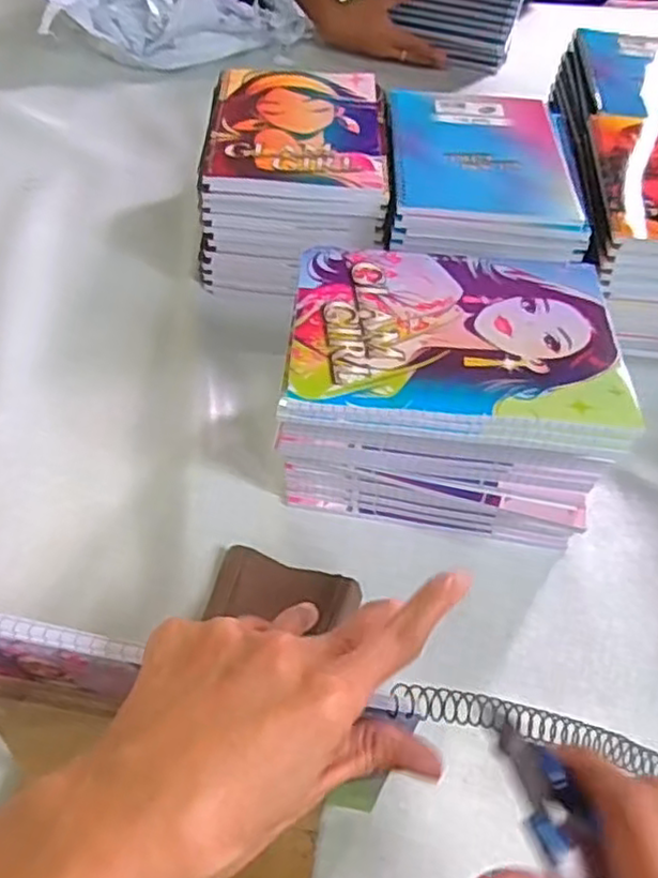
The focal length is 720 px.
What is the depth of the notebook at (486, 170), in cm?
63.4
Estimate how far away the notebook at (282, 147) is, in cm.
64.2
